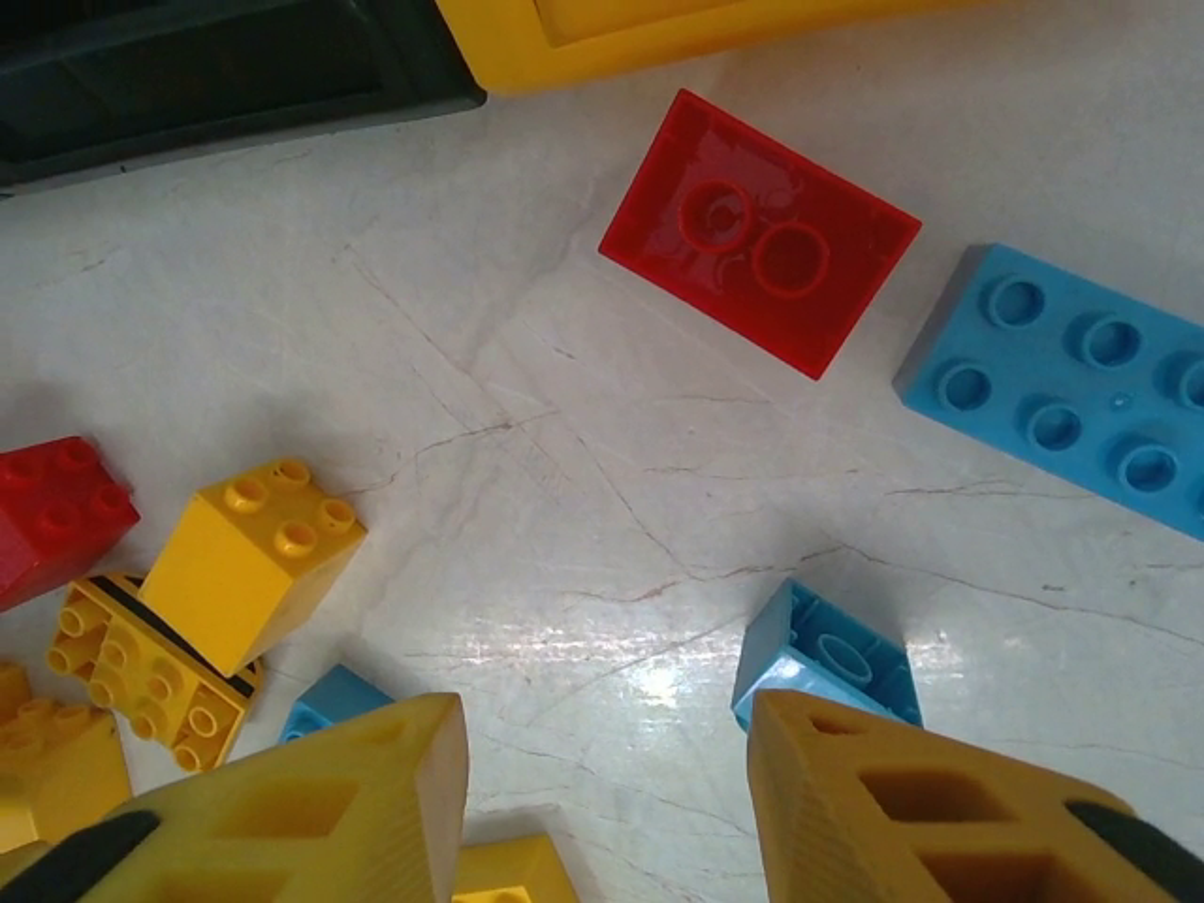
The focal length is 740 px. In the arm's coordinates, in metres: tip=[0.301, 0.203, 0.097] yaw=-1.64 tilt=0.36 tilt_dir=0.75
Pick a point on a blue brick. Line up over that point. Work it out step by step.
Blue brick: at (341, 697)
Going straight down, the gripper lands at: (698, 528)
Offset right in the image ~ -0.097 m
Offset up in the image ~ -0.054 m
Image right, in the arm's axes = (cos(yaw), sin(yaw)) = (cos(-1.64), sin(-1.64)) = (-0.069, -0.998)
Image up, in the arm's axes = (-sin(yaw), cos(yaw)) = (0.998, -0.069)
Move = offset right * image right + offset up * image up = -0.097 * (-0.069, -0.998) + (-0.054) * (0.998, -0.069) = (-0.047, 0.101) m
New position = tip + move = (0.301, 0.203) + (-0.047, 0.101) = (0.254, 0.304) m
Length of the move = sqrt((-0.047)**2 + 0.101**2) = 0.111 m
Already lined up (within 0.02 m)? 0.111 >= 0.02, so no
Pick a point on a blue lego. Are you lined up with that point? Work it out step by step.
Blue lego: at (1060, 371)
Going straight down, the gripper lands at: (698, 528)
Offset right in the image ~ 0.064 m
Offset up in the image ~ 0.040 m
Image right, in the arm's axes = (cos(yaw), sin(yaw)) = (cos(-1.64), sin(-1.64)) = (-0.069, -0.998)
Image up, in the arm's axes = (-sin(yaw), cos(yaw)) = (0.998, -0.069)
Move = offset right * image right + offset up * image up = 0.064 * (-0.069, -0.998) + 0.040 * (0.998, -0.069) = (0.036, -0.067) m
New position = tip + move = (0.301, 0.203) + (0.036, -0.067) = (0.337, 0.136) m
Length of the move = sqrt(0.036**2 + (-0.067)**2) = 0.076 m
Lined up (within 0.02 m)? 0.076 >= 0.02, so no
